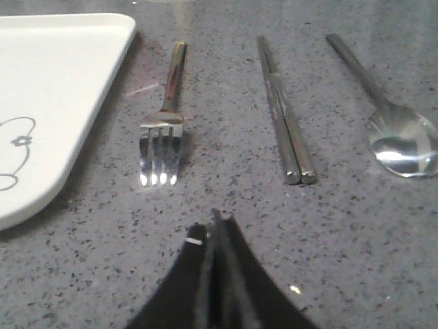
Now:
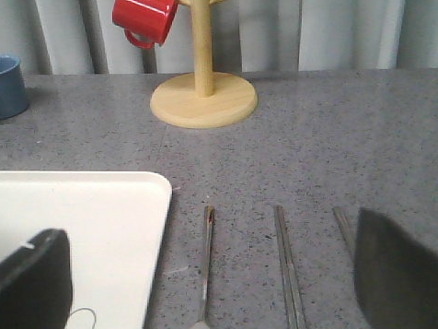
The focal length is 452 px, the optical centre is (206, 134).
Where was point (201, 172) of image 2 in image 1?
[173, 21]
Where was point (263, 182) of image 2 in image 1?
[244, 23]
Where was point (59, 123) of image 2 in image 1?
out of view
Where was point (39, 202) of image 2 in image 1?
out of view
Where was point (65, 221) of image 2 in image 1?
[9, 58]
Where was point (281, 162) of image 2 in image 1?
[265, 10]
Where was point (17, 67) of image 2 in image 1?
out of view
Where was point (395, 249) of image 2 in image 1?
on the gripper
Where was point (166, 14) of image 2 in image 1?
out of view
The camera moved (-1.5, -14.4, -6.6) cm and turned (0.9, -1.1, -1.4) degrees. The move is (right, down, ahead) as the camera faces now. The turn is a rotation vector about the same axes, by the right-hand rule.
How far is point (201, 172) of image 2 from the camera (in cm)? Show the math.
Same point in image 1: (173, 21)
Lens distortion: small
With the camera's turn undone = (173, 21) rotated by (-0.9, 1.1, 1.4) degrees = (184, 28)
Parallax in y = 28 - 172 = -144 px
Pixels from centre = 28 - 134 = -106 px
Depth = (focal length * move down - pixels from centre * move ahead) / parallax = (452 * (-14.4) - (-106) * (-6.6)) / (-144) = (-6508.8 - 699.6) / (-144) = -7208.4 / (-144) = 50.1 cm
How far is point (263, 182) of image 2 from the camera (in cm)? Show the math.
Same point in image 1: (244, 23)
Lens distortion: small
With the camera's turn undone = (244, 23) rotated by (-0.9, 1.1, 1.4) degrees = (255, 31)
Parallax in y = 31 - 182 = -151 px
Pixels from centre = 31 - 134 = -103 px
Depth = (focal length * move down - pixels from centre * move ahead) / parallax = (452 * (-14.4) - (-103) * (-6.6)) / (-151) = (-6508.8 - 679.8) / (-151) = -7188.6 / (-151) = 47.6 cm
